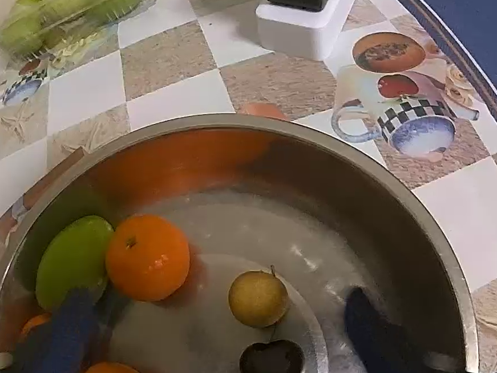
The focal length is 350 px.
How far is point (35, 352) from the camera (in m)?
0.07
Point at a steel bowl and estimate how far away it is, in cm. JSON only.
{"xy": [262, 193], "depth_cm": 17.1}
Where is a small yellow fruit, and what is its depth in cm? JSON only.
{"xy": [259, 297], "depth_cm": 13.7}
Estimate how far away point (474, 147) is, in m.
0.16
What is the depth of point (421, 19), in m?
0.20
